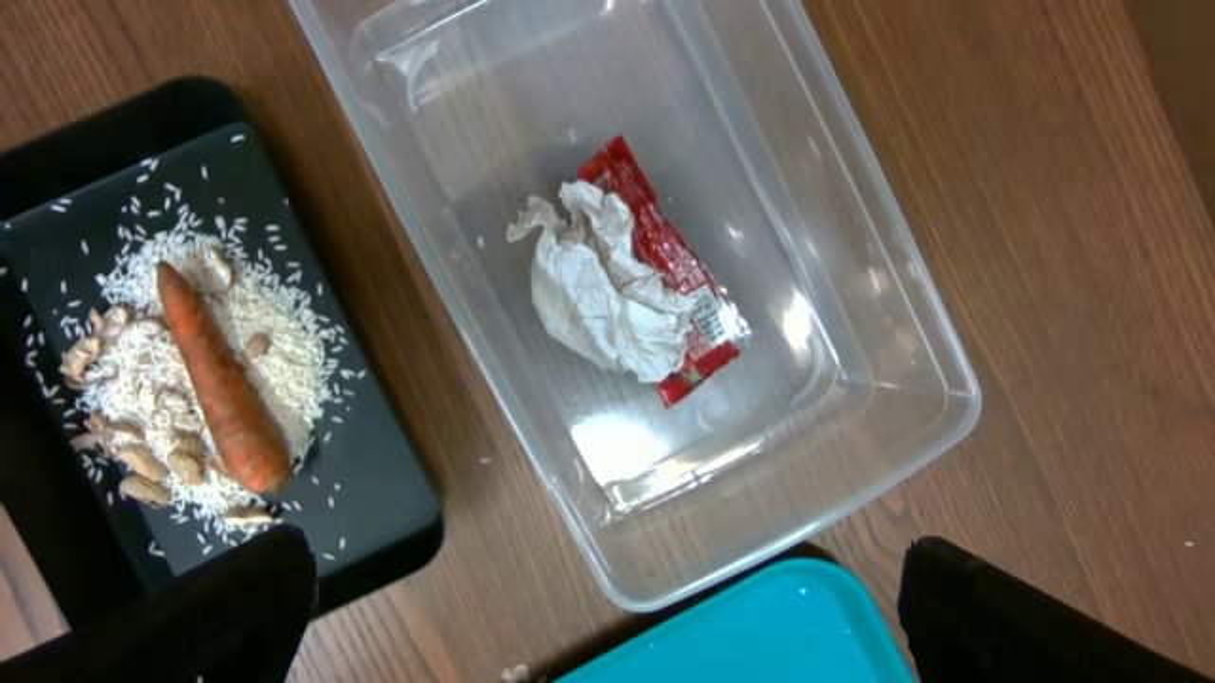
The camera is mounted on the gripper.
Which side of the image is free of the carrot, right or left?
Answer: Right.
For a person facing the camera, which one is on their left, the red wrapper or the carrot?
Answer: The red wrapper.
